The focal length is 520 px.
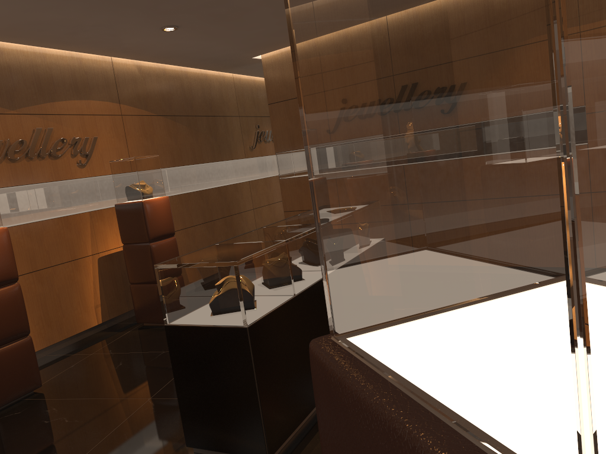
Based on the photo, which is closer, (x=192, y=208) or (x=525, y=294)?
(x=525, y=294)

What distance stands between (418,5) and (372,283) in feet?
0.87

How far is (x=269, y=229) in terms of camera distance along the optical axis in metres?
4.01

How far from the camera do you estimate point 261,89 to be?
395 inches

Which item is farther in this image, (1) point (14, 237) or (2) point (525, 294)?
(1) point (14, 237)

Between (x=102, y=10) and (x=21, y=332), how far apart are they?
2.98m

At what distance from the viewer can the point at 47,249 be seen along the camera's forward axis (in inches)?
226

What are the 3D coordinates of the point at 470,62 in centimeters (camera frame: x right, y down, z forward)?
(11, -10, 33)

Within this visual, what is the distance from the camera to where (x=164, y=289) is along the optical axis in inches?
123

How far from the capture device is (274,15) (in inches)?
228

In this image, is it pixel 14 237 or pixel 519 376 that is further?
pixel 14 237

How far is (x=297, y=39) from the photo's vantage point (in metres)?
0.60

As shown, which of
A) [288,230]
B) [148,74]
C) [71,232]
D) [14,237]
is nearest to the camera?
[288,230]

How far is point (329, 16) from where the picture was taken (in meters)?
0.51

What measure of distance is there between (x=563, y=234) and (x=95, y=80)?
7.01 metres

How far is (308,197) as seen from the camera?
7901mm

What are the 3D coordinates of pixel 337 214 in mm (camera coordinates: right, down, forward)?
(38, -13, 582)

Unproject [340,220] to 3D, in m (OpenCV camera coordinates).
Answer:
(0.04, -0.01, 0.58)

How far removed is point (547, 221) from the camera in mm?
293

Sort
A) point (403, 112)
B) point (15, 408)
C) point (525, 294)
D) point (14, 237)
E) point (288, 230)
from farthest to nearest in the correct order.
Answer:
point (14, 237), point (15, 408), point (288, 230), point (403, 112), point (525, 294)

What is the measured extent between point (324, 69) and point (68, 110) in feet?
20.7

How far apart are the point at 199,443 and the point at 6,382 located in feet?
7.21

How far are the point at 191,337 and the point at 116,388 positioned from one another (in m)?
1.87
